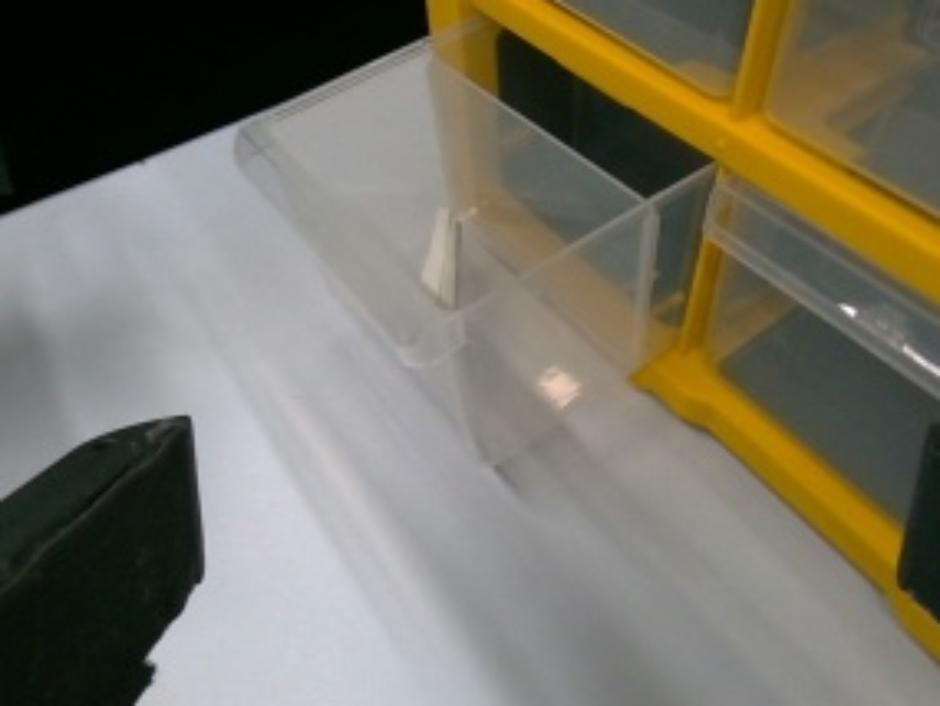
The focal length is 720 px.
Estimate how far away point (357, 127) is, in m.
0.26
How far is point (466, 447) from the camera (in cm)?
26.9
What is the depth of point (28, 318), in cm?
33.1
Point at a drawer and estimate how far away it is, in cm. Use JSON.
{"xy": [499, 258], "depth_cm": 30.9}
